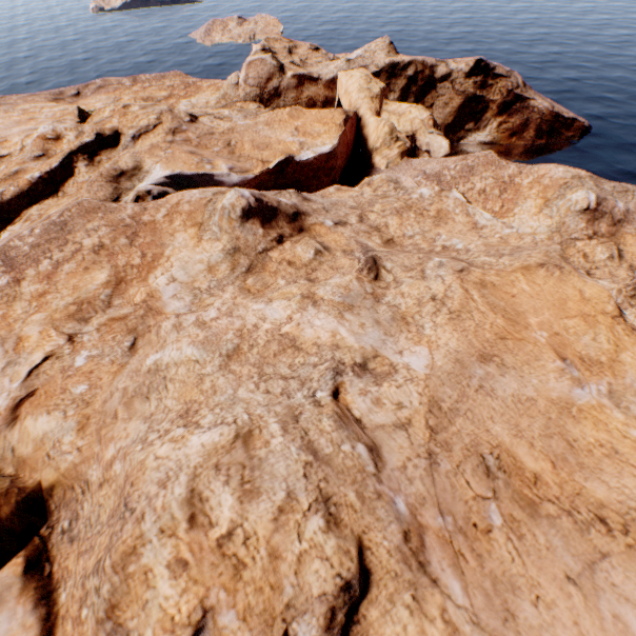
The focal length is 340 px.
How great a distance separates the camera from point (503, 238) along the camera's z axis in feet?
67.3

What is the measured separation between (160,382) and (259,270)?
8746 mm

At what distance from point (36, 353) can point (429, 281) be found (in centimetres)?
1960

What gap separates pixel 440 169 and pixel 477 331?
78.2 feet

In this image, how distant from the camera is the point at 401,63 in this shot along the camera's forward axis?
4848 centimetres

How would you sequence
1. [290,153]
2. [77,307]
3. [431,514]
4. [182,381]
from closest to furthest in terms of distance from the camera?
[431,514]
[182,381]
[77,307]
[290,153]

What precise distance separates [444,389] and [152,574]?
37.7ft

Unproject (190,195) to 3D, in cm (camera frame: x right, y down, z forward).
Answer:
(-916, -875, 2403)

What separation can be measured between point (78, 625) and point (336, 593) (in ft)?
23.6

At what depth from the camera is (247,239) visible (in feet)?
68.4

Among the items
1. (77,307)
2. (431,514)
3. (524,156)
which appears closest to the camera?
(431,514)

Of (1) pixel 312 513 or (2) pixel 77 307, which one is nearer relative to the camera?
(1) pixel 312 513

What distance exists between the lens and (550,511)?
37.3 ft

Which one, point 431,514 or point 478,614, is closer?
point 478,614

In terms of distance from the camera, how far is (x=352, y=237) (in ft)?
74.5

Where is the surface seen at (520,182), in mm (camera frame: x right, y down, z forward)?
(18138, -12107, 30764)

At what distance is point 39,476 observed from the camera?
12290 mm

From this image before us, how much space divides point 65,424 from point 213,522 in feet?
27.8

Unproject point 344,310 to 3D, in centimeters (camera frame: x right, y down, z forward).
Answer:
(130, -38, 1651)

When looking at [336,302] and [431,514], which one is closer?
[431,514]

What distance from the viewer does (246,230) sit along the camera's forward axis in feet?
68.7

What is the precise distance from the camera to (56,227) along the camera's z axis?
20762 mm

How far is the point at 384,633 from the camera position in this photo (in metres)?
8.71
